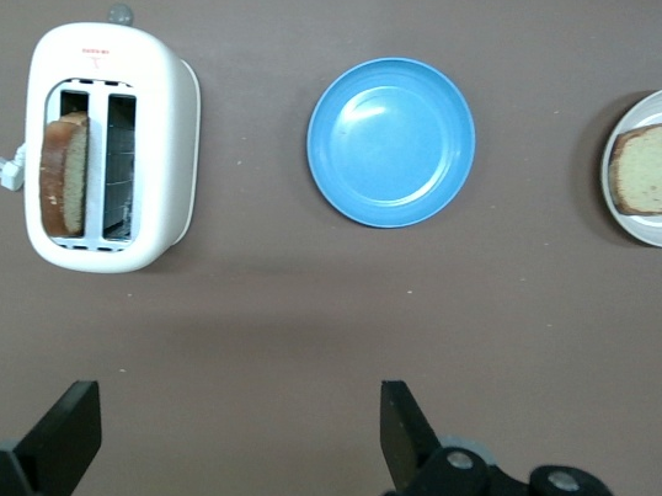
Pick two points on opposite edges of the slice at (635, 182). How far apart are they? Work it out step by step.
Physical span ≈ 10.2 cm
Endpoints: (635, 129), (635, 214)
Span in pixels = 214 − 129 = 85 px
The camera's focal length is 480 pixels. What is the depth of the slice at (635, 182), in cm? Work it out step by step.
Depth = focal length × physical span / span in pixels = 480 × 10.2 / 85 = 57.6 cm
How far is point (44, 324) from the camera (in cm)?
59.6
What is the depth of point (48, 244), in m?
0.42
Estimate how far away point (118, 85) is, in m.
0.41
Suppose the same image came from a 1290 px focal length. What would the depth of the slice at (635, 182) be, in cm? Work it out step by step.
Depth = focal length × physical span / span in pixels = 1290 × 10.2 / 85 = 154.8 cm
